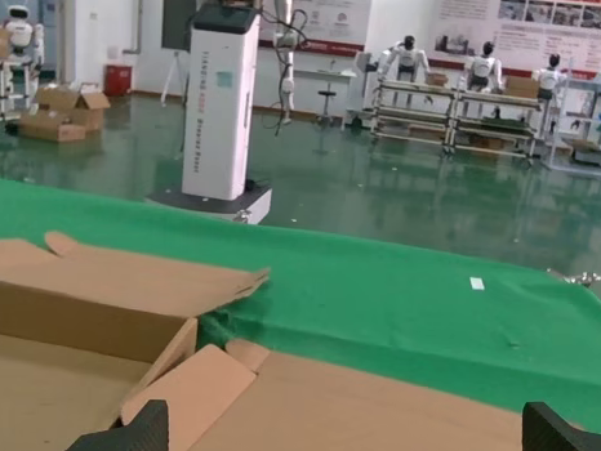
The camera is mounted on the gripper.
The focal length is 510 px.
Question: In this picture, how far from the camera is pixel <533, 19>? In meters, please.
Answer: Estimated at 5.812 m.

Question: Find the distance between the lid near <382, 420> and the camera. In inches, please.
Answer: It's about 16.5 in away.

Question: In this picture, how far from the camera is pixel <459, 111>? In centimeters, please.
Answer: Its depth is about 573.6 cm.

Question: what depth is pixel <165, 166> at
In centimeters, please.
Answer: Depth: 410.0 cm.

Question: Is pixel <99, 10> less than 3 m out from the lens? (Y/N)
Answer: N

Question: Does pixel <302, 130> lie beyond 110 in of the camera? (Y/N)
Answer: Y

